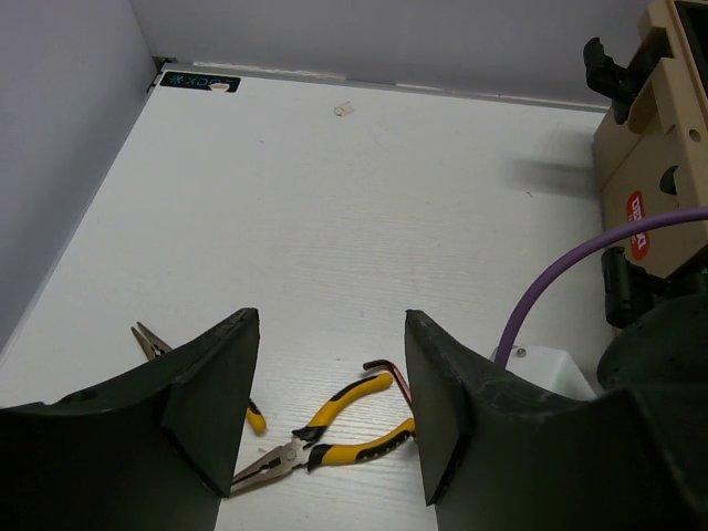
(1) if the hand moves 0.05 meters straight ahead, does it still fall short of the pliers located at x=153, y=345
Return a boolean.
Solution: True
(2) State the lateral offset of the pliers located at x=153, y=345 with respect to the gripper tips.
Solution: Left by 0.175 meters.
